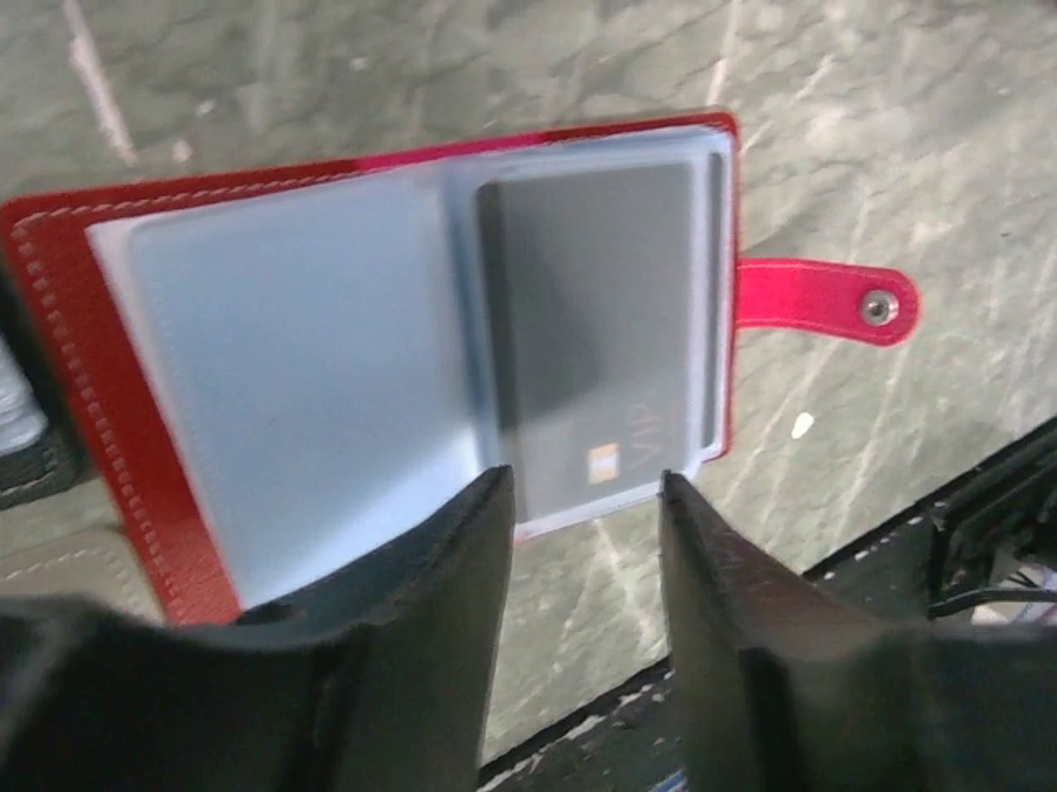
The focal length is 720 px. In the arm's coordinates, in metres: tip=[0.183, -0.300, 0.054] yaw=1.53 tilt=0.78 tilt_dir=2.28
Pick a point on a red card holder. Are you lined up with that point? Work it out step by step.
Red card holder: pixel (55, 284)
Going straight down, the gripper lands at: (516, 433)
Error right in the image ≈ -0.081 m
Error up in the image ≈ 0.045 m
Image right, in the arm's axes = (cos(yaw), sin(yaw)) = (cos(1.53), sin(1.53)) = (0.041, 0.999)
Image up, in the arm's axes = (-sin(yaw), cos(yaw)) = (-0.999, 0.041)
Move = error right * image right + error up * image up = -0.081 * (0.041, 0.999) + 0.045 * (-0.999, 0.041) = (-0.048, -0.079) m
New position = tip + move = (0.183, -0.300) + (-0.048, -0.079) = (0.135, -0.379) m
Length of the move = sqrt((-0.048)^2 + (-0.079)^2) = 0.092 m
Lined up (within 0.02 m)? 0.092 >= 0.02, so no
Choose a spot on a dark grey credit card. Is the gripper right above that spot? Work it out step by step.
Dark grey credit card: pixel (590, 324)
Going straight down, the gripper lands at: (516, 433)
Error right in the image ≈ 0.019 m
Error up in the image ≈ 0.024 m
Image right, in the arm's axes = (cos(yaw), sin(yaw)) = (cos(1.53), sin(1.53)) = (0.041, 0.999)
Image up, in the arm's axes = (-sin(yaw), cos(yaw)) = (-0.999, 0.041)
Move = error right * image right + error up * image up = 0.019 * (0.041, 0.999) + 0.024 * (-0.999, 0.041) = (-0.023, 0.020) m
New position = tip + move = (0.183, -0.300) + (-0.023, 0.020) = (0.160, -0.280) m
Length of the move = sqrt((-0.023)^2 + 0.020^2) = 0.030 m
Lined up (within 0.02 m)? 0.030 >= 0.02, so no
